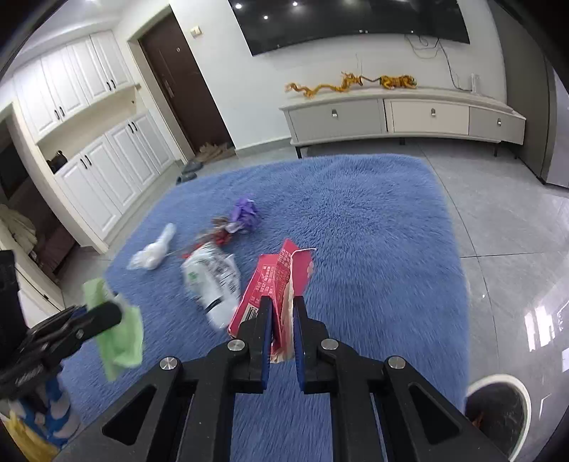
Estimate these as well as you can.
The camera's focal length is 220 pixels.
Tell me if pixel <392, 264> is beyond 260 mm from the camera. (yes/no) no
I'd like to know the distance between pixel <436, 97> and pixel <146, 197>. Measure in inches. The distance of pixel <436, 97> from pixel <146, 197> is about 109 in.
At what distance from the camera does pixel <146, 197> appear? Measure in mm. Relative to the camera, pixel <146, 197> sits at a depth of 2094 mm.
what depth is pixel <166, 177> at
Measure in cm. Pixel <166, 177> is at a depth of 234 cm.
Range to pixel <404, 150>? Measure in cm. Pixel <404, 150> lies at roughly 117 cm from the camera.
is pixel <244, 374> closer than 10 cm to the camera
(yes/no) yes
